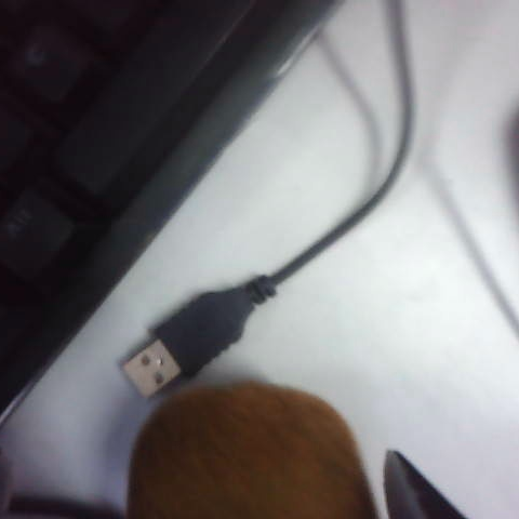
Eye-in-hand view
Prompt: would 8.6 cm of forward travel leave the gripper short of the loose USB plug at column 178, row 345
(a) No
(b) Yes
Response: a

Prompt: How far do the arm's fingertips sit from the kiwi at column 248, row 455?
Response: 1.4 cm.

